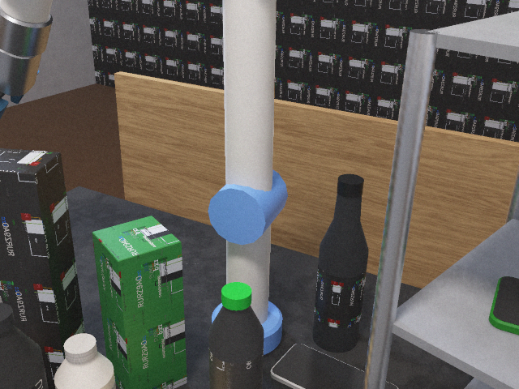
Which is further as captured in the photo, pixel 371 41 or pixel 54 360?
pixel 371 41

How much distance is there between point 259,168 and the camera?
0.638m

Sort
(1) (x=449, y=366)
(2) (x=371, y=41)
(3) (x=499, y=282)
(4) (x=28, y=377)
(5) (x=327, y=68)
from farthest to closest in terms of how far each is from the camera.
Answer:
(5) (x=327, y=68) → (2) (x=371, y=41) → (1) (x=449, y=366) → (4) (x=28, y=377) → (3) (x=499, y=282)

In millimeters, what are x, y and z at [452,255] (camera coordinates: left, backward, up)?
(-330, -988, -104)

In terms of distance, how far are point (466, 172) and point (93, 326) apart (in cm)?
60.9

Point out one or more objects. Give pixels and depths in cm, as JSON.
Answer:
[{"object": "box", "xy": [142, 303], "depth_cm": 60.5}]

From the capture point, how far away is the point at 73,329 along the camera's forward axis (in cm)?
64.2

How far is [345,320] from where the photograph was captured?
0.722 meters

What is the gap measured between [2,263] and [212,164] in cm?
62.7

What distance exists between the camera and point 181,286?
628 mm

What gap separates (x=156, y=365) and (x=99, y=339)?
0.467 ft

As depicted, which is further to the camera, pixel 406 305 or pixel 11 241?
pixel 11 241

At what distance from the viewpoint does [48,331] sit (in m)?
0.609

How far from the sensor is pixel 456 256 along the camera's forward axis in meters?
0.985

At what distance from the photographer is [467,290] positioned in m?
0.485

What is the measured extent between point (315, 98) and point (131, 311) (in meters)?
3.273

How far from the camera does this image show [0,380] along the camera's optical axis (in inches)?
20.17

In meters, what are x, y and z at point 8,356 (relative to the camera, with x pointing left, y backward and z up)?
(0.224, -0.517, -0.145)
